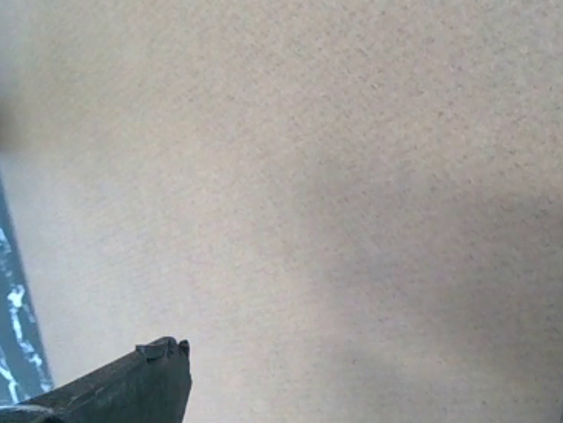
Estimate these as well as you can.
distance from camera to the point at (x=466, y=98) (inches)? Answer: Around 6.8 in.
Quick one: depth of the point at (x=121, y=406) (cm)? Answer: 11.8 cm, roughly.
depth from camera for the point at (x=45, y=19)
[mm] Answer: About 289 mm.
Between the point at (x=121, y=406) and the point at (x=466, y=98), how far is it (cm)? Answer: About 11.3 cm, straight-line.
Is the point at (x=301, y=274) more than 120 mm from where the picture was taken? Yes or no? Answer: Yes.
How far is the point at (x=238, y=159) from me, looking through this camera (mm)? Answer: The camera is 242 mm from the point at (x=238, y=159).
